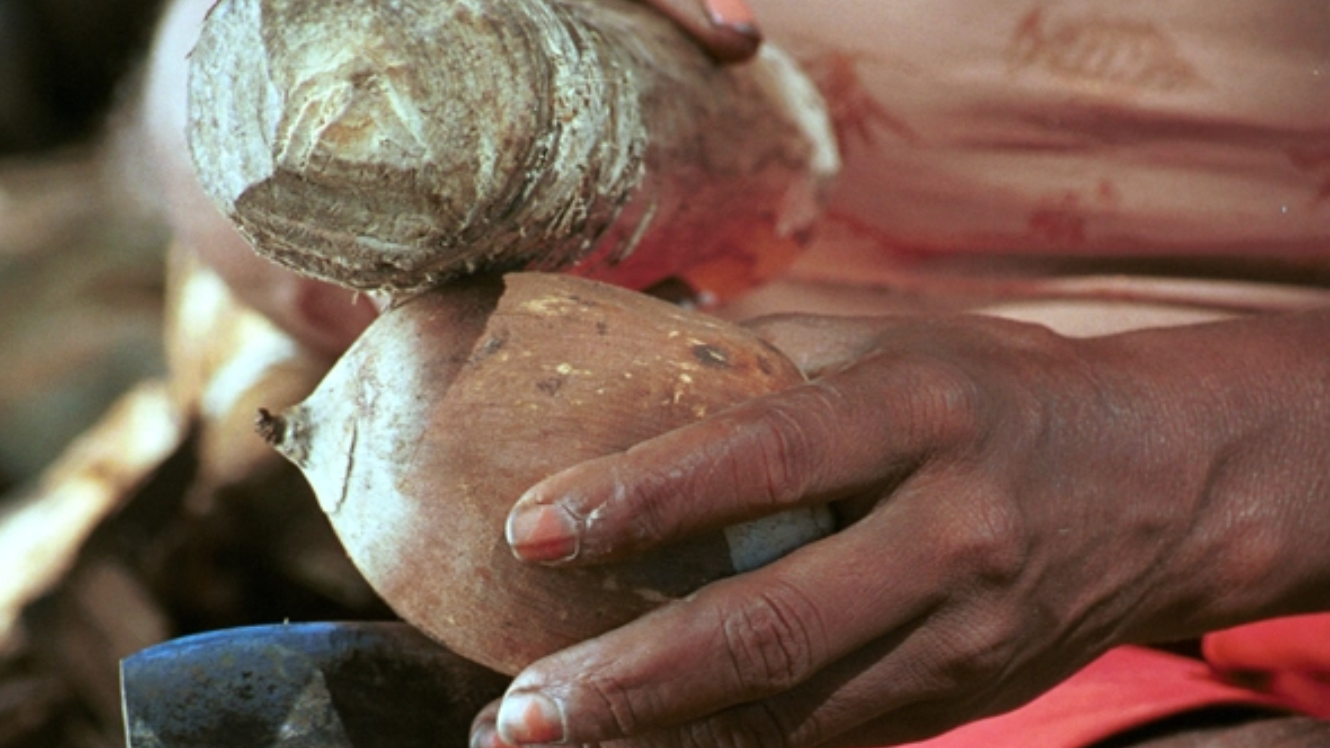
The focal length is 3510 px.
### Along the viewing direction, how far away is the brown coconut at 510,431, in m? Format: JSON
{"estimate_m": 0.575}

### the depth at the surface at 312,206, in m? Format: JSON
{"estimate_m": 0.576}

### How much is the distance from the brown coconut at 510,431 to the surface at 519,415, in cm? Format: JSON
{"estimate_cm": 0.3}

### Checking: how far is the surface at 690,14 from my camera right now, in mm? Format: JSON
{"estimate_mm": 681}

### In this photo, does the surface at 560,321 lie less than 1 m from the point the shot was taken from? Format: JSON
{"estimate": true}

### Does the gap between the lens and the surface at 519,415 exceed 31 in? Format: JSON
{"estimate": false}

